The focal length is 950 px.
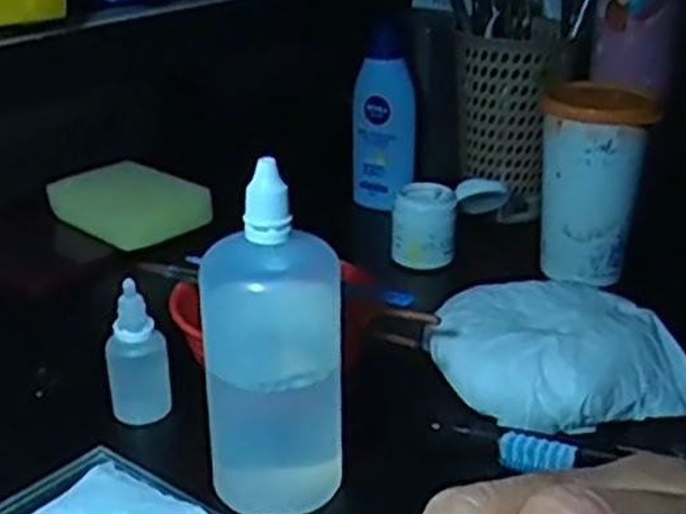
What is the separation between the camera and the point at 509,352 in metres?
0.483

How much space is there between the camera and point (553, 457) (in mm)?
445

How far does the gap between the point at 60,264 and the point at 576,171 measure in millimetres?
358

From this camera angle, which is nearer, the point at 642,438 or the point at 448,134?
the point at 642,438

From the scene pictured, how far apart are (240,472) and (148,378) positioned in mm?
92

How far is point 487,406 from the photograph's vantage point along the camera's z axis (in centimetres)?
48.1

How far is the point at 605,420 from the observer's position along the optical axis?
1.578 feet

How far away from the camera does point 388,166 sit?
0.738 metres

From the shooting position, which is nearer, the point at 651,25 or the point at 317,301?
the point at 317,301

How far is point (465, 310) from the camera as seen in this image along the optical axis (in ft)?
1.738

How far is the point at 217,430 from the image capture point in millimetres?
427

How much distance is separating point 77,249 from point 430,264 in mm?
256

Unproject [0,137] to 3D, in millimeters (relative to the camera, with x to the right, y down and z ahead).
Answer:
(-268, -93, 747)

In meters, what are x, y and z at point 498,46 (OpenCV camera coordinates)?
(0.111, -0.150, 0.675)

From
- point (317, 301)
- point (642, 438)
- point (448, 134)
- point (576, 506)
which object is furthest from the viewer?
point (448, 134)

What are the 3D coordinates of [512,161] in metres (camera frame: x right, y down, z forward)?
(0.127, -0.072, 0.709)

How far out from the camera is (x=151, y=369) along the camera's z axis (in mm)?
492

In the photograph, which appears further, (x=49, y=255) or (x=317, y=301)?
(x=49, y=255)

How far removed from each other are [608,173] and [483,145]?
0.141 meters

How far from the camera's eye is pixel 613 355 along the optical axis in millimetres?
477

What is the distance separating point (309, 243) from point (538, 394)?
0.144m

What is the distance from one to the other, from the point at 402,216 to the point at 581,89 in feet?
0.478

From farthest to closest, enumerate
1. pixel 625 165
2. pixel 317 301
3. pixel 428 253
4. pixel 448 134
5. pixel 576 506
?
pixel 448 134
pixel 428 253
pixel 625 165
pixel 317 301
pixel 576 506
